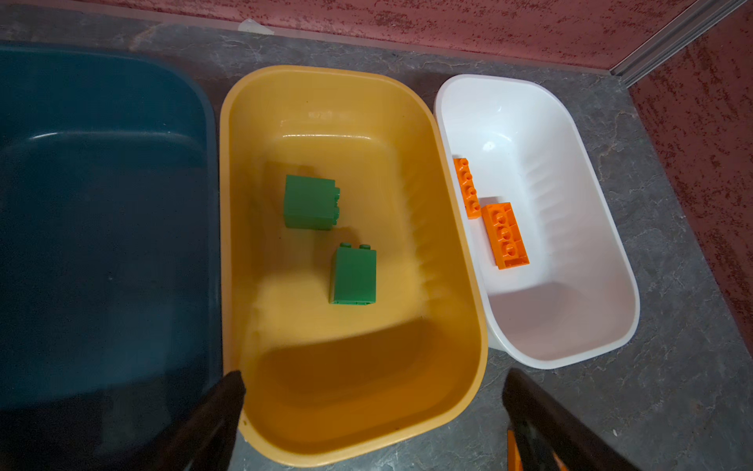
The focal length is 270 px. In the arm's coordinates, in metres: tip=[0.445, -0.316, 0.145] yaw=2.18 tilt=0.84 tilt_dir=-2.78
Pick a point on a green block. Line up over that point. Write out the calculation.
Green block: pixel (312, 195)
Spot straight below the gripper: (329, 359)
Offset right in the image ~ -0.023 m
Offset up in the image ~ 0.114 m
Image right, in the arm's axes = (cos(yaw), sin(yaw)) = (cos(2.18), sin(2.18)) = (-0.572, 0.820)
Image up, in the arm's axes = (-sin(yaw), cos(yaw)) = (-0.820, -0.572)
Move = offset right * image right + offset up * image up = -0.023 * (-0.572, 0.820) + 0.114 * (-0.820, -0.572) = (-0.080, -0.084) m
New position = tip + move = (0.445, -0.316) + (-0.080, -0.084) = (0.365, -0.400) m
Distance to move = sqrt((-0.080)**2 + (-0.084)**2) = 0.116 m
Lined up already (within 0.02 m)? 0.116 >= 0.02, so no
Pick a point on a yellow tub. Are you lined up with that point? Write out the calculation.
Yellow tub: pixel (357, 376)
Spot straight below the gripper: (329, 359)
Offset right in the image ~ 0.022 m
Offset up in the image ~ -0.013 m
Image right, in the arm's axes = (cos(yaw), sin(yaw)) = (cos(2.18), sin(2.18)) = (-0.572, 0.820)
Image up, in the arm's axes = (-sin(yaw), cos(yaw)) = (-0.820, -0.572)
Move = offset right * image right + offset up * image up = 0.022 * (-0.572, 0.820) + (-0.013) * (-0.820, -0.572) = (-0.002, 0.025) m
New position = tip + move = (0.445, -0.316) + (-0.002, 0.025) = (0.443, -0.291) m
Distance to move = sqrt((-0.002)**2 + 0.025**2) = 0.025 m
Lined up (within 0.02 m)? 0.025 >= 0.02, so no
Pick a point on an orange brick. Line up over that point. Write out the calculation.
Orange brick: pixel (500, 223)
Spot straight below the gripper: (329, 359)
Offset right in the image ~ 0.174 m
Offset up in the image ~ 0.119 m
Image right, in the arm's axes = (cos(yaw), sin(yaw)) = (cos(2.18), sin(2.18)) = (-0.572, 0.820)
Image up, in the arm's axes = (-sin(yaw), cos(yaw)) = (-0.820, -0.572)
Move = offset right * image right + offset up * image up = 0.174 * (-0.572, 0.820) + 0.119 * (-0.820, -0.572) = (-0.197, 0.075) m
New position = tip + move = (0.445, -0.316) + (-0.197, 0.075) = (0.248, -0.241) m
Distance to move = sqrt((-0.197)**2 + 0.075**2) = 0.211 m
Lined up already (within 0.02 m)? 0.211 >= 0.02, so no
